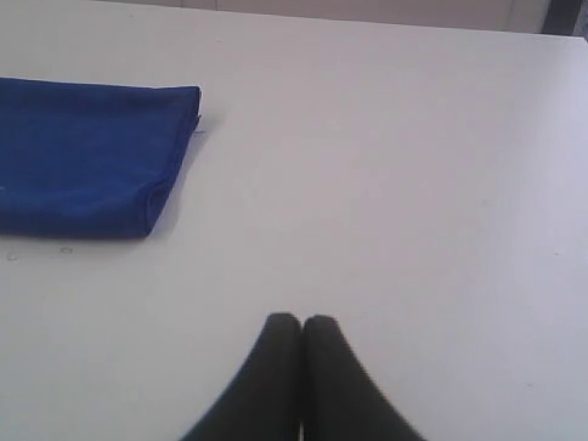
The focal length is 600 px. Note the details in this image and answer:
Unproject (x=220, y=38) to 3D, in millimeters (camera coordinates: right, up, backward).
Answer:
(-79, 196, -640)

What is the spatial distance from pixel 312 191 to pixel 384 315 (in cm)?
12.2

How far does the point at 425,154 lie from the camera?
47.1 cm

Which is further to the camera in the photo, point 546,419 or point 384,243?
point 384,243

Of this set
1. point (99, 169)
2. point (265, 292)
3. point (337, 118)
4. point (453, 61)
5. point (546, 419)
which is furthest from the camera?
point (453, 61)

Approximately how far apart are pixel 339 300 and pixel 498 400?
0.097m

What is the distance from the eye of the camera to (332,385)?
89 mm

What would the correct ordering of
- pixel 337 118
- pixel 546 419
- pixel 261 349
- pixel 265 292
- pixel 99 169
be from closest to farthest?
pixel 261 349 → pixel 546 419 → pixel 265 292 → pixel 99 169 → pixel 337 118

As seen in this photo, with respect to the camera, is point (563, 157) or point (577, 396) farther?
point (563, 157)

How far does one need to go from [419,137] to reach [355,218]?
126 millimetres

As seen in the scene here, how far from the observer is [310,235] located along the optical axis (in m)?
0.389

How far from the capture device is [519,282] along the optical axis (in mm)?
362

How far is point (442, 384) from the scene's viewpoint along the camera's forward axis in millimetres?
302

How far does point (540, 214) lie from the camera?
41.6 cm

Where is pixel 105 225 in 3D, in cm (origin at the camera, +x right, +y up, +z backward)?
(-11.7, -0.3, -37.3)

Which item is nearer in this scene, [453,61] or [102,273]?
[102,273]

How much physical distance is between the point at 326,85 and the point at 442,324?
0.298 m

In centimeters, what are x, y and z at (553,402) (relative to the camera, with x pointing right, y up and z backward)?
(12.7, -8.9, -29.7)

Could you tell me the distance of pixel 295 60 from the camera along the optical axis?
602mm

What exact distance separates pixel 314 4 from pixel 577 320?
0.737 metres

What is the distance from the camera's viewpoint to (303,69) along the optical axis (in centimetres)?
58.5

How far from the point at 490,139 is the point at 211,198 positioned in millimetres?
239

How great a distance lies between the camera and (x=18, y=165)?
422mm
